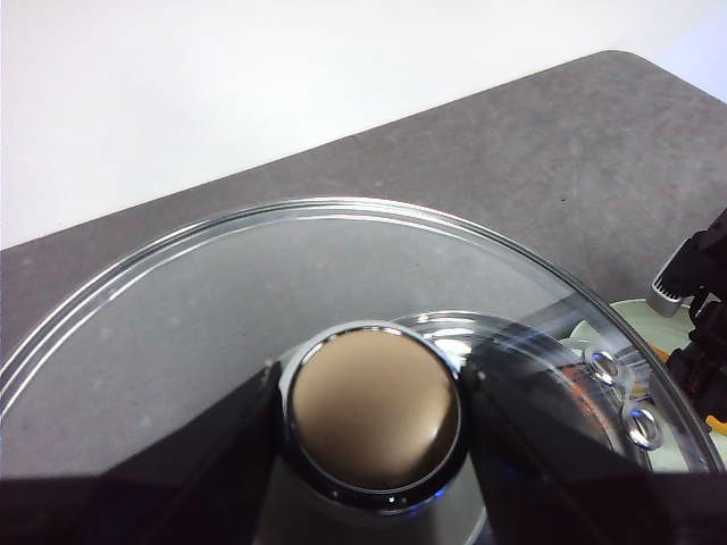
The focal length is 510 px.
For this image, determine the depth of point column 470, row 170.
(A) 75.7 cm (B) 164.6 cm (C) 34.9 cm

A

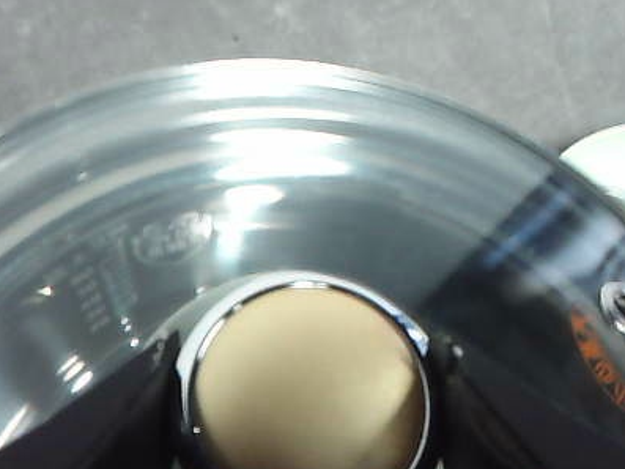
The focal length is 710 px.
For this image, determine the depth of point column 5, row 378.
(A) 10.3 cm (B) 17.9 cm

B

